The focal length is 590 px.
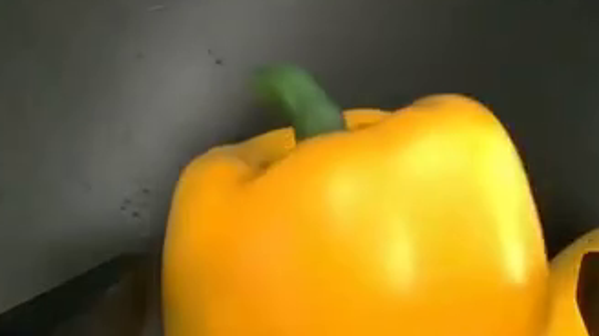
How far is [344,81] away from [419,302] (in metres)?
0.080

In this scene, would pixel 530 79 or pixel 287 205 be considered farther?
pixel 530 79

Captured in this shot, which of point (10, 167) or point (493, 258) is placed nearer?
point (493, 258)

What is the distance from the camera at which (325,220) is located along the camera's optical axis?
0.100 metres

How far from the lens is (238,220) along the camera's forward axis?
0.348 feet

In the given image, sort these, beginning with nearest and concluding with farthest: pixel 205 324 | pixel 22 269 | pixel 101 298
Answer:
pixel 101 298
pixel 205 324
pixel 22 269

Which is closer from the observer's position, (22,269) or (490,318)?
(490,318)

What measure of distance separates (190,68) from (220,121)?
1.6cm

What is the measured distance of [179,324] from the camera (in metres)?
0.111

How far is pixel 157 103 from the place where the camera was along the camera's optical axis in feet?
0.519

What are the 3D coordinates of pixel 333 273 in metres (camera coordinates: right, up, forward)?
(0.006, -0.018, 0.098)

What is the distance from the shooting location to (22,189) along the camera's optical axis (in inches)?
6.06

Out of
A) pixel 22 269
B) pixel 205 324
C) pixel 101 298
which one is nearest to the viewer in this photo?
pixel 101 298

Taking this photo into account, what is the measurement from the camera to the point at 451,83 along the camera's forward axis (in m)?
0.168

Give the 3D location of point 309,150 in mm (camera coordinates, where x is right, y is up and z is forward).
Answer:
(2, 3, 107)

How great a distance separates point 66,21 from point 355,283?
0.107m

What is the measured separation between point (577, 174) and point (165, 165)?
0.389 ft

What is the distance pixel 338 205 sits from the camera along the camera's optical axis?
0.100 metres

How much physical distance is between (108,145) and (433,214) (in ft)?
0.302

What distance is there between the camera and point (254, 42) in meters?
0.162

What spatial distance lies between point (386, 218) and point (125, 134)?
0.084 meters

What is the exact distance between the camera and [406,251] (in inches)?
3.93

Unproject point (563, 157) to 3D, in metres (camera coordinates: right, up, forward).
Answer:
(0.078, 0.003, 0.172)
